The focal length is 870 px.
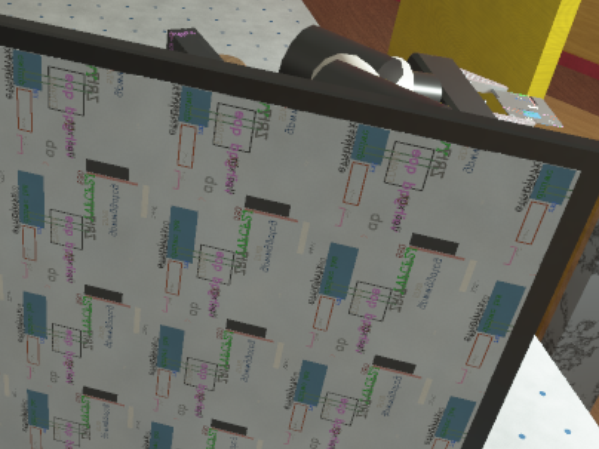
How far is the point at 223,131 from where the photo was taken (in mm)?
317

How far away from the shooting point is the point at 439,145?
0.307 metres

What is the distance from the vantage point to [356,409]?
15.17 inches

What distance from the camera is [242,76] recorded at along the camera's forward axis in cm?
30.4

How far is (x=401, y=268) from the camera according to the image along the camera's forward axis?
0.339m

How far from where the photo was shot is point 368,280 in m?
0.344

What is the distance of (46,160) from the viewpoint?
0.337 metres

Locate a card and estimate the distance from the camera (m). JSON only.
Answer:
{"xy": [527, 108], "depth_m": 1.056}

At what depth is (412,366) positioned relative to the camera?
0.366 metres
